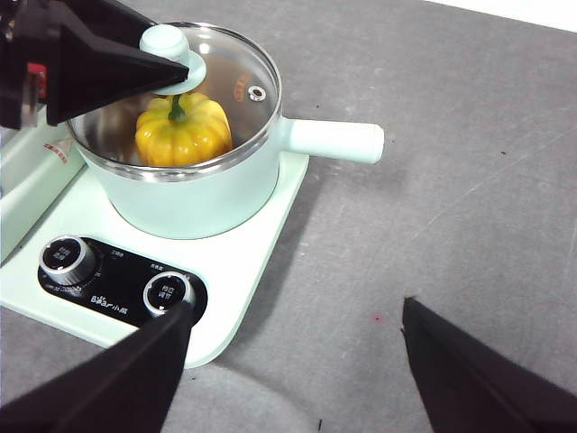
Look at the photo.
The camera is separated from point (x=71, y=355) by 0.333 m.
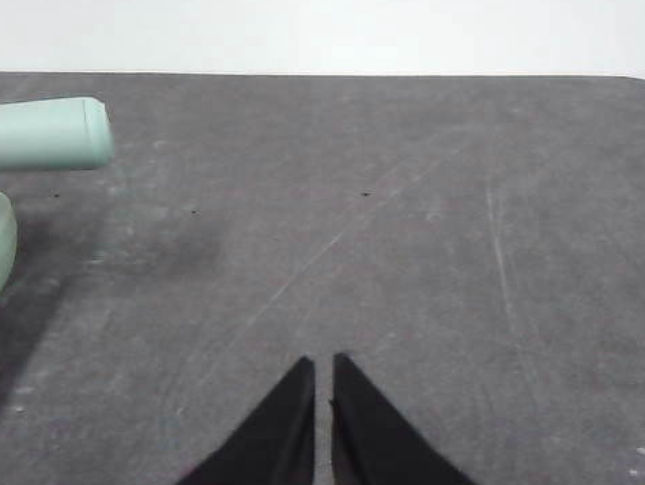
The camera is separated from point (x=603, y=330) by 0.334 m.
